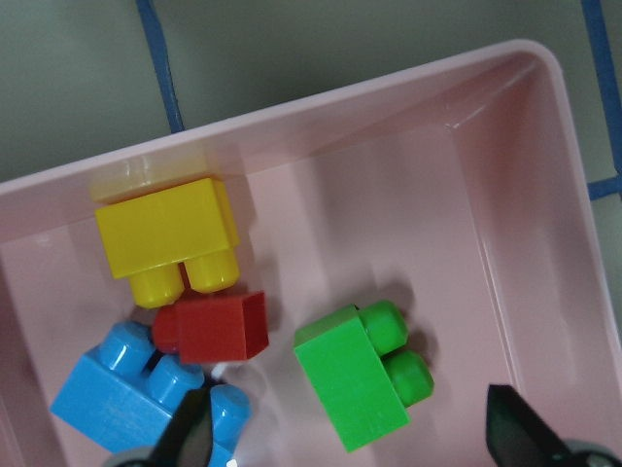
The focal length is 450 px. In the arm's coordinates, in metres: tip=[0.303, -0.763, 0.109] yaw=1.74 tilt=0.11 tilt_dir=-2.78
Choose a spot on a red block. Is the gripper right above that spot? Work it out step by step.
Red block: pixel (204, 328)
Spot straight below the gripper: (339, 344)
Gap right in the image ≈ -0.070 m
Gap up in the image ≈ 0.009 m
Image right, in the arm's axes = (cos(yaw), sin(yaw)) = (cos(1.74), sin(1.74)) = (-0.168, 0.986)
Image up, in the arm's axes = (-sin(yaw), cos(yaw)) = (-0.986, -0.168)
Move = gap right × image right + gap up × image up = -0.070 × (-0.168, 0.986) + 0.009 × (-0.986, -0.168) = (0.003, -0.071) m
Goal = tip + move = (0.303, -0.763) + (0.003, -0.071) = (0.306, -0.834) m
Distance to move = √(0.003² + (-0.071)²) = 0.071 m
Lined up (within 0.02 m)? 0.071 ≥ 0.02, so no
